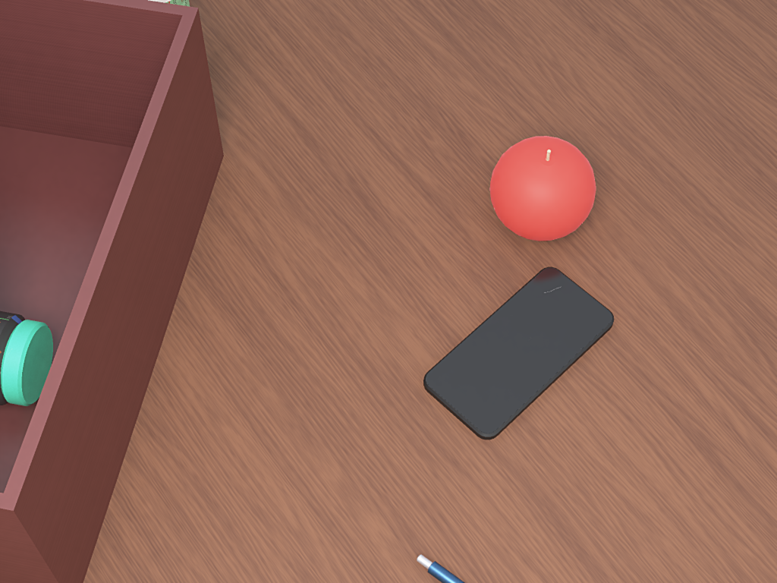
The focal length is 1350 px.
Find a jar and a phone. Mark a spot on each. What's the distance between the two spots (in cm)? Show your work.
Jar: pixel (23, 358), depth ≈ 91.7 cm
Phone: pixel (517, 352), depth ≈ 98.0 cm
Difference across the image ≈ 34.2 cm
Depth difference = 98.0 - 91.7 = 6.3 cm
Distance = sqrt(difference across the image^2 + depth difference^2) = sqrt(34.2^2 + 6.3^2) = 34.8 cm
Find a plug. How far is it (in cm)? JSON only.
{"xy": [438, 571], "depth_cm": 89.4}
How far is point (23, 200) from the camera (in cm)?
105.7
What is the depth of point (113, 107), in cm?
104.2
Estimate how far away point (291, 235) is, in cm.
104.3
